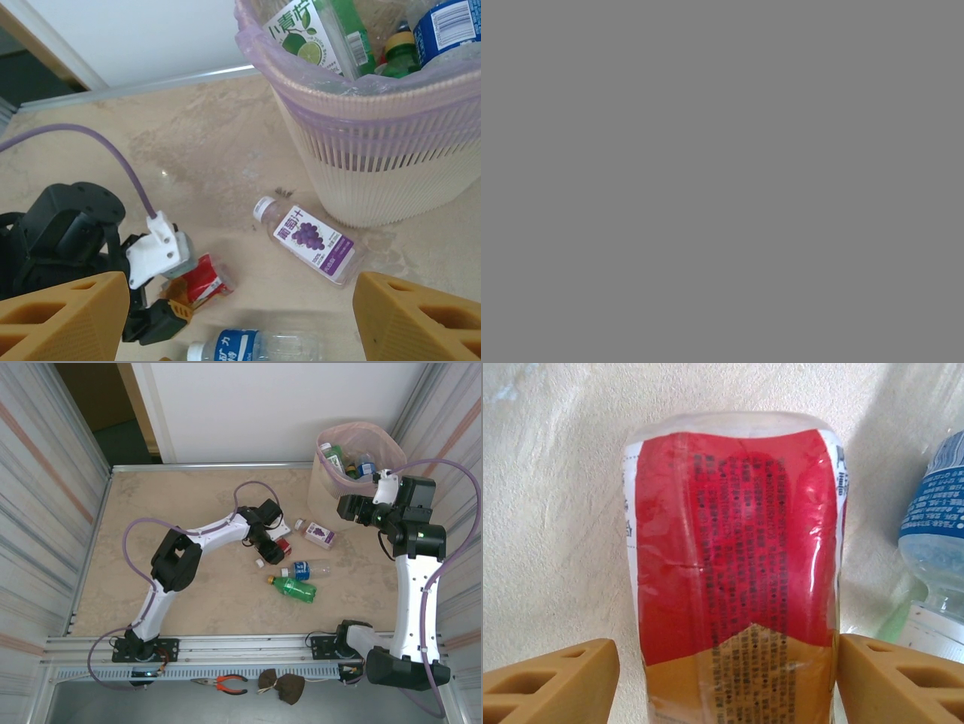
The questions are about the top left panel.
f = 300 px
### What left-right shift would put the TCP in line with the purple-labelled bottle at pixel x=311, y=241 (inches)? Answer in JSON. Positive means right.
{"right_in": 4}

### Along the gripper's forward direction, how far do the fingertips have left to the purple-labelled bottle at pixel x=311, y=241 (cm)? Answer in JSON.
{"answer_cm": 24}

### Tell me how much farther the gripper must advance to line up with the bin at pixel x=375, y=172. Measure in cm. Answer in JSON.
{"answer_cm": 16}

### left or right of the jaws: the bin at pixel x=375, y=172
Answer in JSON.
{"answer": "right"}

